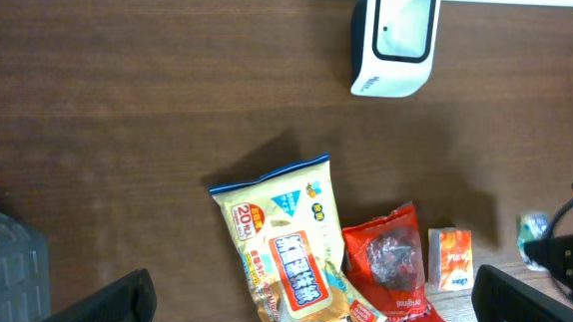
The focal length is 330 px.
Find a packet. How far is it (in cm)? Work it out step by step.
Pixel: (316, 313)
Opposite edges: (247, 277), (342, 243)
Span in the image = √((342 - 247)² + (277 - 243)²) = 101 px
Physical span ≈ 11.0 cm
Distance from the camera = focal length · physical span / span in the image = 330 · 11.0 / 101 = 35.9 cm
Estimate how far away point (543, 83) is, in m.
0.511
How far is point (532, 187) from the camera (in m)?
0.488
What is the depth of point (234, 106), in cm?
39.0
